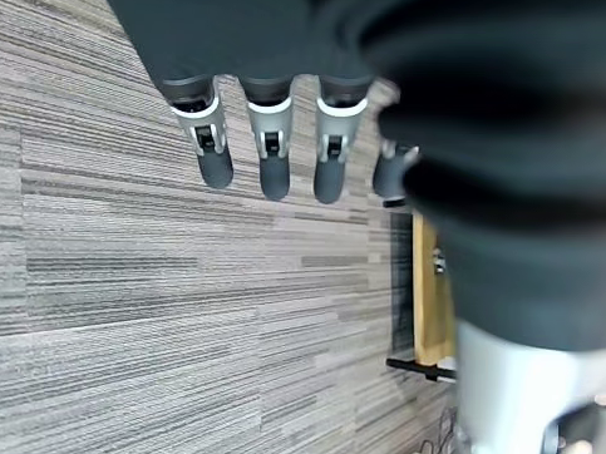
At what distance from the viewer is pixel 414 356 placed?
1303mm

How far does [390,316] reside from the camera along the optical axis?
120.2cm

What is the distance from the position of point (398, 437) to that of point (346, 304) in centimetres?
54.2

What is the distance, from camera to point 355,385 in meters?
1.067

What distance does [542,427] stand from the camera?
5.3cm

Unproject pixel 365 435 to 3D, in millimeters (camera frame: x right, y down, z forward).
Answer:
(182, 615, 1091)

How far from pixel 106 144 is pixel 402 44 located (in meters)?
0.669

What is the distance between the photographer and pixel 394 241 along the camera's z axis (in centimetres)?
122.3

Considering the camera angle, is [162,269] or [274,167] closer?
[274,167]

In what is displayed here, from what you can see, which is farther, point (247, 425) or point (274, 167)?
point (247, 425)

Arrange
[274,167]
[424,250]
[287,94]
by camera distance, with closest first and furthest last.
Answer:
[287,94]
[274,167]
[424,250]

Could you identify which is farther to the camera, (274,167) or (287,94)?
(274,167)

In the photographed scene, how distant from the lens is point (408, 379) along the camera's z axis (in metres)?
1.268

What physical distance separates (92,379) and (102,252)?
0.197m

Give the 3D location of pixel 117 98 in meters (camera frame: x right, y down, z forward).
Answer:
(-0.287, -0.197, 0.646)

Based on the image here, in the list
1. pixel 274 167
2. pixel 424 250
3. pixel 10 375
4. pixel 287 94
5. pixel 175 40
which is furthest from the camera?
pixel 424 250

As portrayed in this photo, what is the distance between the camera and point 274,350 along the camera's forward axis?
0.867m

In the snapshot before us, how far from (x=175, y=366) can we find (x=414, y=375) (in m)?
0.891

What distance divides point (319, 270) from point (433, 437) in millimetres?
912

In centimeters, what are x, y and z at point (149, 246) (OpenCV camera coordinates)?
(-26.0, 3.5, 68.3)

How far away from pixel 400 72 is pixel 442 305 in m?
1.274

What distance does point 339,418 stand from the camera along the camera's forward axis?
3.324 ft

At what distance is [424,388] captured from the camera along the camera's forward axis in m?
1.342
